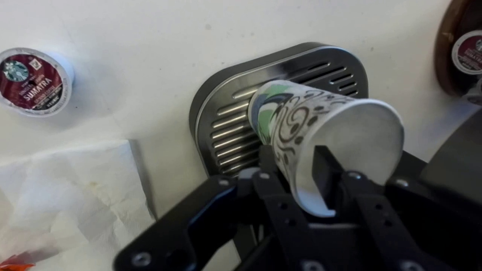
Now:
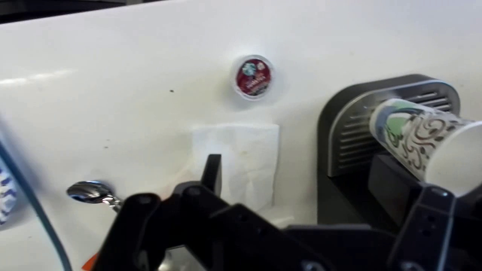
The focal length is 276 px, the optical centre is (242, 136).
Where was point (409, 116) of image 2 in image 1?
[276, 106]
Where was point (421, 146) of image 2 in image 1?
[284, 153]
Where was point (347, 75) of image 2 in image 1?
[211, 57]
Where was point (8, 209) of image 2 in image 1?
out of view
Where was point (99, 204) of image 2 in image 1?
out of view
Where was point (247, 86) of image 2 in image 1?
[26, 96]
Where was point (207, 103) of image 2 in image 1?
[3, 127]
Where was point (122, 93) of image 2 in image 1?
out of view
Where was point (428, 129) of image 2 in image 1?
[291, 125]
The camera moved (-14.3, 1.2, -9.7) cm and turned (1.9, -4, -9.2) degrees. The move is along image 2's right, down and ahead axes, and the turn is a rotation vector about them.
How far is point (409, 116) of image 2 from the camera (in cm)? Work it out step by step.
Same point in image 1: (276, 106)
Lens distortion: small
Without the rotation = (276, 106) rotated by (-1.9, 4, 9.2) degrees = (299, 122)
Shift in x = 299 − 409 = -110 px
Pixels from centre = 299 − 242 = 57 px
Depth = (focal length × move right − pixels from centre × move ahead) / shift = (276 × (-14.3) − 57 × (-9.7)) / (-110) = (-3946.8 − (-552.9)) / (-110) = -3393.9 / (-110) = 30.9 cm
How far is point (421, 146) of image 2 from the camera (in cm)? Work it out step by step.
Same point in image 1: (284, 153)
Lens distortion: small
Without the rotation = (284, 153) rotated by (-1.9, 4, 9.2) degrees = (300, 171)
Shift in x = 300 − 421 = -121 px
Pixels from centre = 300 − 242 = 58 px
Depth = (focal length × move right − pixels from centre × move ahead) / shift = (276 × (-14.3) − 58 × (-9.7)) / (-121) = (-3946.8 − (-562.6)) / (-121) = -3384.2 / (-121) = 28.0 cm
